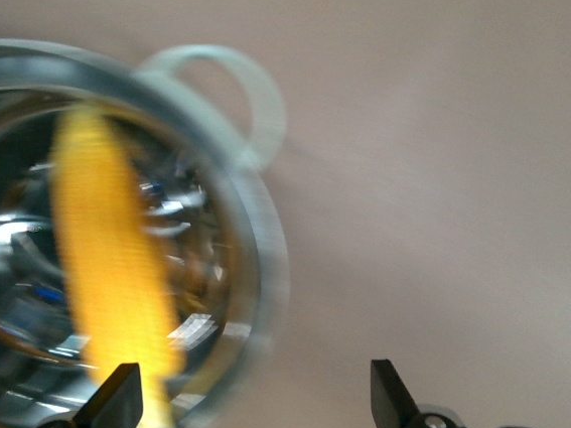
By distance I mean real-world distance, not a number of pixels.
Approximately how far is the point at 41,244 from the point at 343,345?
10.98 inches

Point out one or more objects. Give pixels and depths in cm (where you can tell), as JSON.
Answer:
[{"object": "shiny pot", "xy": [261, 273]}, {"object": "corn", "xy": [110, 253], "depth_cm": 26.0}]

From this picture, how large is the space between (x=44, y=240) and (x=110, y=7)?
184 millimetres

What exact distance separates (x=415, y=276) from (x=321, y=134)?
162 mm

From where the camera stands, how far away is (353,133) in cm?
33.3

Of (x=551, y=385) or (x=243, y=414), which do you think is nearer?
(x=243, y=414)

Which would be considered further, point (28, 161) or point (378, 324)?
point (378, 324)

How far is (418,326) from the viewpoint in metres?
0.383

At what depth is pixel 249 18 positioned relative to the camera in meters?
0.306

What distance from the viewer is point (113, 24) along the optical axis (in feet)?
0.959

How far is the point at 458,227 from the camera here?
1.203ft

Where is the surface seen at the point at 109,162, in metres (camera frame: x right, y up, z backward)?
(-0.118, 0.034, -0.260)

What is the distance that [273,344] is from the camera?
36.2cm

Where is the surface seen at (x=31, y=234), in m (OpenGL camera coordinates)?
(-0.199, -0.016, -0.301)

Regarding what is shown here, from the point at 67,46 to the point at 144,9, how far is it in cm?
6.3

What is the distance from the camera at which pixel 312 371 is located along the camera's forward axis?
0.374 meters

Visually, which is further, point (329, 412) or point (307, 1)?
point (329, 412)

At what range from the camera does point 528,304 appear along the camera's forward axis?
398 millimetres
